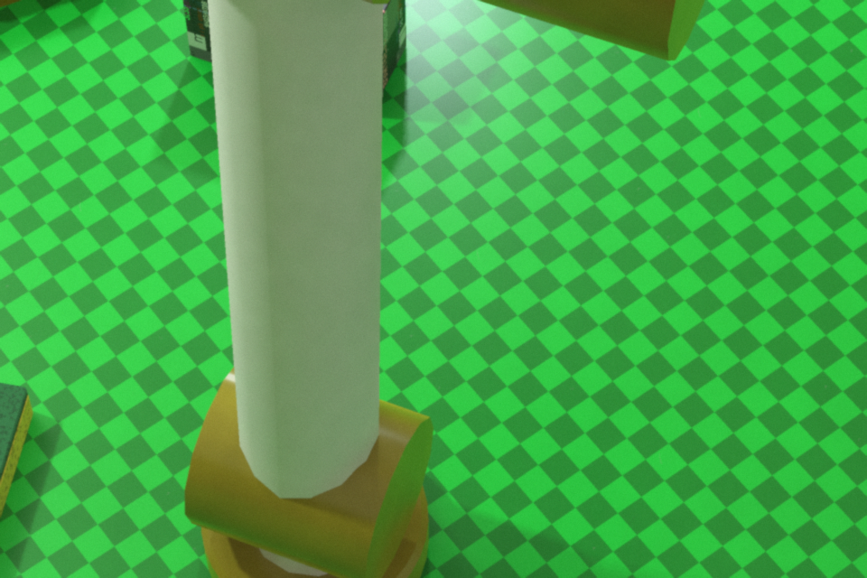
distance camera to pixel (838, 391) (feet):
5
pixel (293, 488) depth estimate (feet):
5
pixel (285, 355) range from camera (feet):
4
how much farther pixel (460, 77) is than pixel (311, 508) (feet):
1
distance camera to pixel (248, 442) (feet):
5
